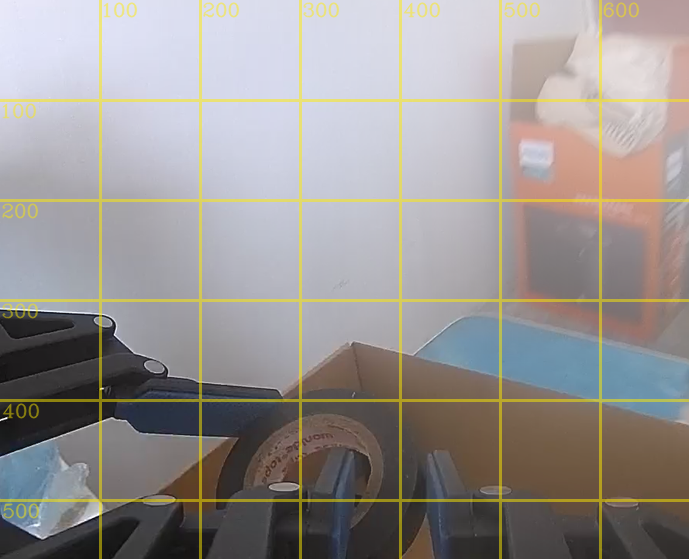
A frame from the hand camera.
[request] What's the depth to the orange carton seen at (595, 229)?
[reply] 127.8 cm
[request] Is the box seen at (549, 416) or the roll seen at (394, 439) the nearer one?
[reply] The roll
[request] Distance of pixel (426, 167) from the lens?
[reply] 131.4 cm
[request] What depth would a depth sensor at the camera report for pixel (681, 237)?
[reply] 125.3 cm
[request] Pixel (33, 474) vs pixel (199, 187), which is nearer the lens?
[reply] Pixel (33, 474)
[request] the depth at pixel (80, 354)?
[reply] 17.7 cm
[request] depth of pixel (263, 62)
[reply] 97.2 cm
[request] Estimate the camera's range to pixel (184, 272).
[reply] 94.6 cm
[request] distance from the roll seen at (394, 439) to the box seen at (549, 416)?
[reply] 21.6 cm
